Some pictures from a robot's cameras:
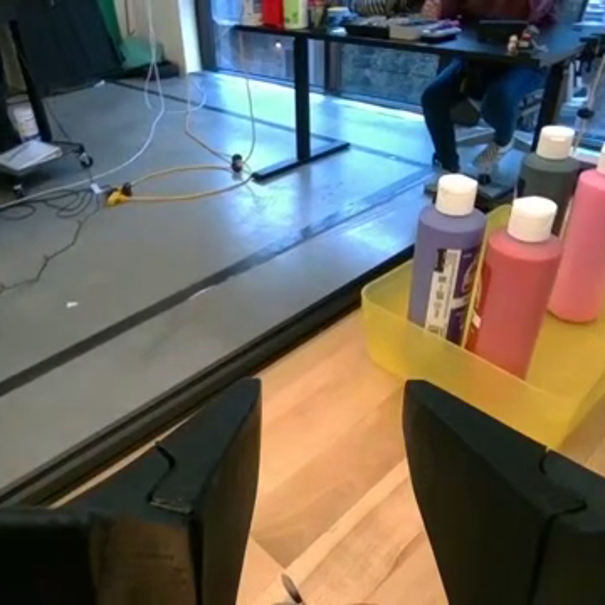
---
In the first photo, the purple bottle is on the right.
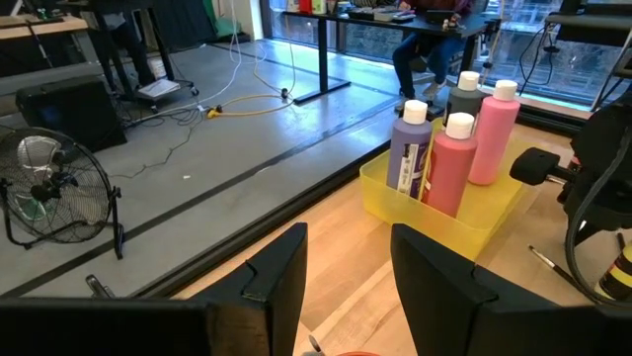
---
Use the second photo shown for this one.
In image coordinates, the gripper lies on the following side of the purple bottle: left.
